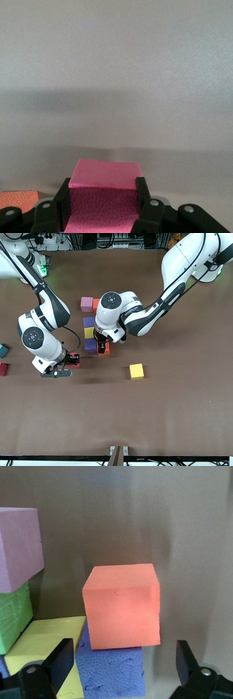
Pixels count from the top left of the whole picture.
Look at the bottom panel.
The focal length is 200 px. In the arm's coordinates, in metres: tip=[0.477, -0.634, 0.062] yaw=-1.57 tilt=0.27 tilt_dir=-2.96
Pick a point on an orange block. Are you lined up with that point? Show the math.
Orange block: pixel (121, 605)
Going straight down, the gripper lands at: (125, 647)
Gap right in the image ~ -0.001 m
Gap up in the image ~ 0.040 m
Image right, in the arm's axes = (cos(yaw), sin(yaw)) = (cos(-1.57), sin(-1.57)) = (0.001, -1.000)
Image up, in the arm's axes = (-sin(yaw), cos(yaw)) = (1.000, 0.001)
Move = gap right * image right + gap up * image up = -0.001 * (0.001, -1.000) + 0.040 * (1.000, 0.001) = (0.040, 0.001) m
Target = tip + move = (0.477, -0.634) + (0.040, 0.001) = (0.517, -0.633) m
Length of the move = sqrt(0.040**2 + 0.001**2) = 0.040 m
Lined up (within 0.02 m)? 0.040 >= 0.02, so no
